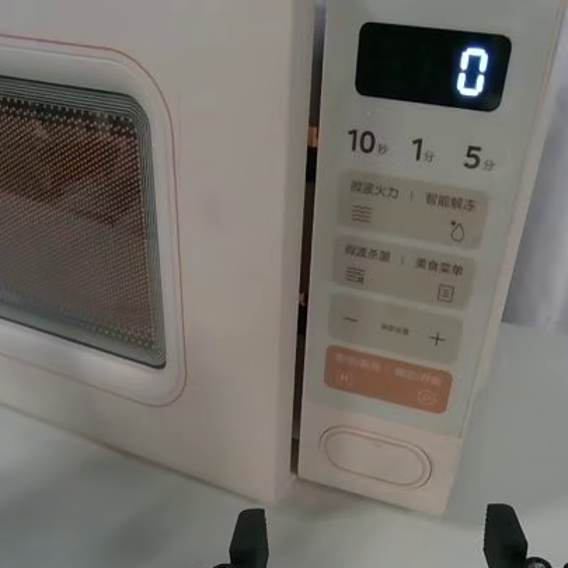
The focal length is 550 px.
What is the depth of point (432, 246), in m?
0.218
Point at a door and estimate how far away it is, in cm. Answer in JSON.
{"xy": [226, 211], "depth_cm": 23.1}
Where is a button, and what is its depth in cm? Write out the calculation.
Location: (379, 457)
Endpoints: (319, 440), (431, 472)
Size in pixels = √((431 - 319)² + (472 - 440)²) = 116 px
Actual size ≈ 5.8 cm
Distance from the camera = focal length · actual size / size in pixels = 550 · 5.8 / 116 = 27.5 cm
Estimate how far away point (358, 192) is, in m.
0.217
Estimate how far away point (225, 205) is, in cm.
23.0
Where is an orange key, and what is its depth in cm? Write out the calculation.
Location: (389, 386)
Endpoints: (326, 365), (449, 394)
Size in pixels = √((449 - 326)² + (394 - 365)²) = 126 px
Actual size ≈ 5.8 cm
Distance from the camera = focal length · actual size / size in pixels = 550 · 5.8 / 126 = 25.3 cm
